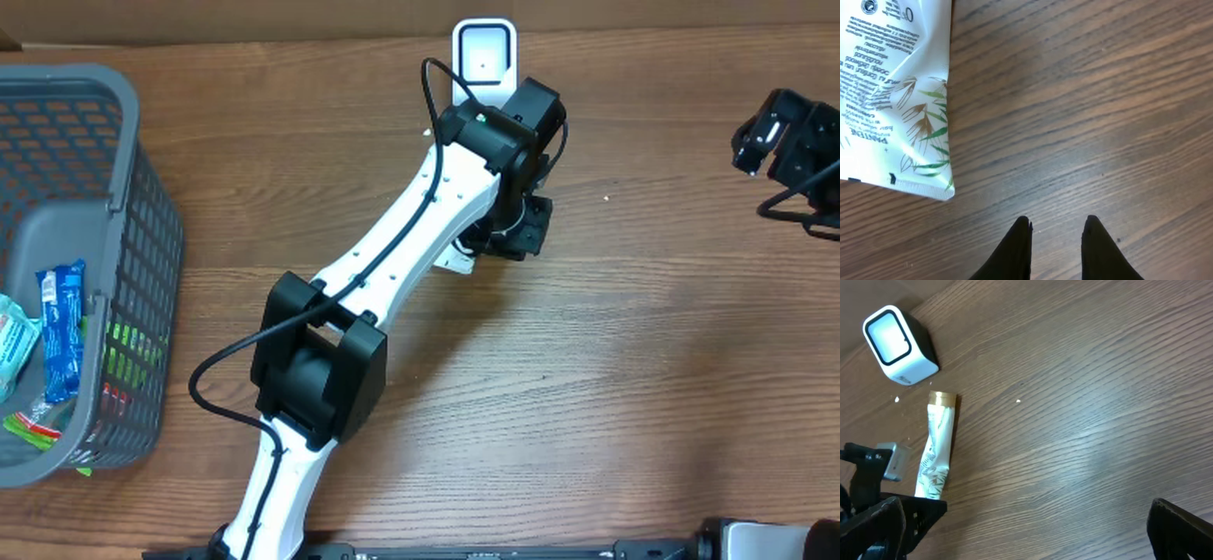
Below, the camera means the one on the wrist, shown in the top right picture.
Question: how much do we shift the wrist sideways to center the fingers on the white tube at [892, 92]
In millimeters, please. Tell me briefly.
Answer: Approximately 78 mm to the left.

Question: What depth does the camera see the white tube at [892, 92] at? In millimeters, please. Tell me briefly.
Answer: Looks like 123 mm.

